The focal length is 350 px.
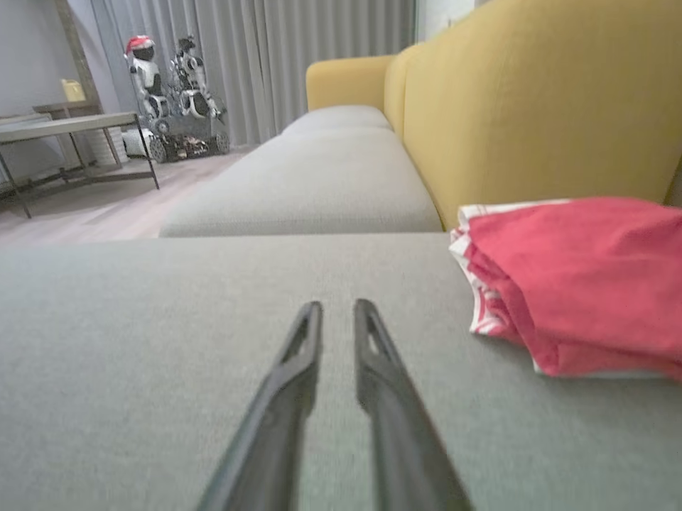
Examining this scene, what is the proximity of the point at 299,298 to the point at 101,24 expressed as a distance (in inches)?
170.58

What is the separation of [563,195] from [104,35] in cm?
430.1

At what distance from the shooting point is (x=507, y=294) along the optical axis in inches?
8.56

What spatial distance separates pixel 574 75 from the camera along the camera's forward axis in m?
0.47

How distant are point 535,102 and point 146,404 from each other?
0.56 metres

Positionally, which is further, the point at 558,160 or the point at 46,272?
the point at 558,160

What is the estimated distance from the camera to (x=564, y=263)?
21.6cm

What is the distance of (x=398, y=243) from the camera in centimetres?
41.2

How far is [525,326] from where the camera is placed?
0.21 metres

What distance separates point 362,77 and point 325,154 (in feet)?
6.50

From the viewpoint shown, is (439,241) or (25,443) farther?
(439,241)

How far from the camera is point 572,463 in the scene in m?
0.17

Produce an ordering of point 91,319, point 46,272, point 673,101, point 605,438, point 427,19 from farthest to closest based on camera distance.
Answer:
point 427,19
point 673,101
point 46,272
point 91,319
point 605,438

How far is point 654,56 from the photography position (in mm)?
454

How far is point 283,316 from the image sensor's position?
280 mm

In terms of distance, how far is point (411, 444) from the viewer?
5.9cm

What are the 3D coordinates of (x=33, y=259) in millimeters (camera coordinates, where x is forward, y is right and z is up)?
(447, -407, -4)

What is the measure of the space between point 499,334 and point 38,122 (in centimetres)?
303.6

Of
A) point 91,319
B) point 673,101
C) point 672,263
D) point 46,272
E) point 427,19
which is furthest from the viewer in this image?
point 427,19

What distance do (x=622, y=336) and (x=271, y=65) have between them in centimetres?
387.1

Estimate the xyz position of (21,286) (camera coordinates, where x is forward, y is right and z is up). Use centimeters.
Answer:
(37.1, -35.4, -3.3)

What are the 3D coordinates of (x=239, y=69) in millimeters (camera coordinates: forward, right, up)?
(3499, -981, 1803)

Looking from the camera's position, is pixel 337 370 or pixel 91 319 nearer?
pixel 337 370
